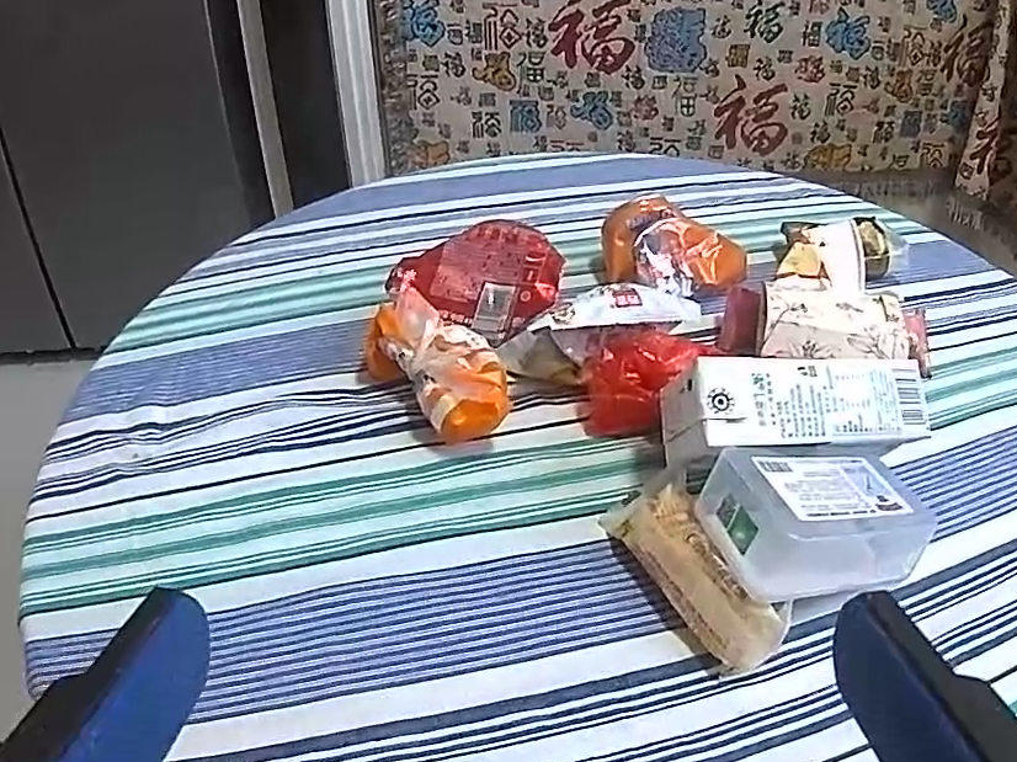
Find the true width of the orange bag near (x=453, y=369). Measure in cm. About 4.1 cm across.
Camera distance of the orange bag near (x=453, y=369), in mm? Approximately 358 mm.
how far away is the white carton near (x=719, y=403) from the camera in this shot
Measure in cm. I'd say 29.8 cm.
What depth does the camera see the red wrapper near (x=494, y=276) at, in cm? Maybe 41.8 cm.
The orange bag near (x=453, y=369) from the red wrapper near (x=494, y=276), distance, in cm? Straight line: 8.1 cm.
